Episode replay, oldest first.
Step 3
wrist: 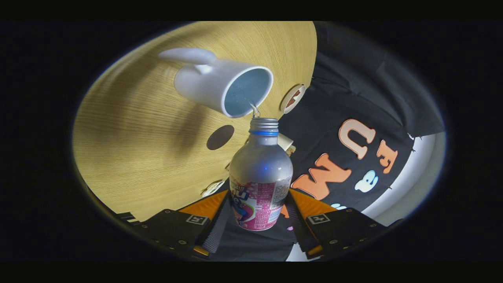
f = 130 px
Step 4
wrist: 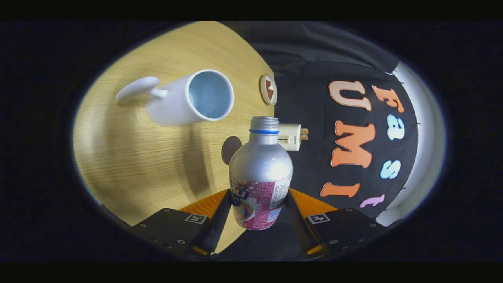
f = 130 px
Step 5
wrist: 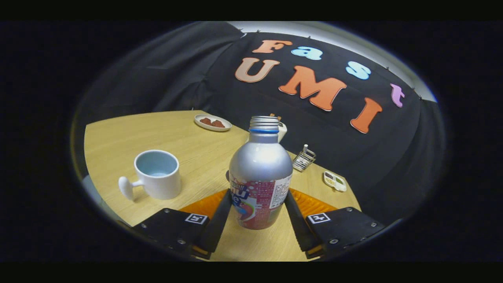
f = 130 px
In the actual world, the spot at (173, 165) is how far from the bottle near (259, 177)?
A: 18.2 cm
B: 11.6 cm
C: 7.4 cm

A

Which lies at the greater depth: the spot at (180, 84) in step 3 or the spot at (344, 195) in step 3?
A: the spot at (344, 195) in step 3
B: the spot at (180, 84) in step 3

A

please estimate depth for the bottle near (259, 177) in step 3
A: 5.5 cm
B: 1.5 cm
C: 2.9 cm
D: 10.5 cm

D

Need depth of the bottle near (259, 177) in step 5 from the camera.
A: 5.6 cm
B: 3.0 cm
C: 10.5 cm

C

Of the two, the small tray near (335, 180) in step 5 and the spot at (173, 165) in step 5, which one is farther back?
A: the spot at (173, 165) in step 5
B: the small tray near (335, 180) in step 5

B

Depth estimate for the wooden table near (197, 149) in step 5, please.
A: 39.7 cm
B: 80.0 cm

A

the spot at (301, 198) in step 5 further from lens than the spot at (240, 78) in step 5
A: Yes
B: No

B

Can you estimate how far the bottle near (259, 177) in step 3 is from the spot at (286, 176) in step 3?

2.6 cm

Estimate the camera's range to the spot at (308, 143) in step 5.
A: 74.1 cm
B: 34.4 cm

A

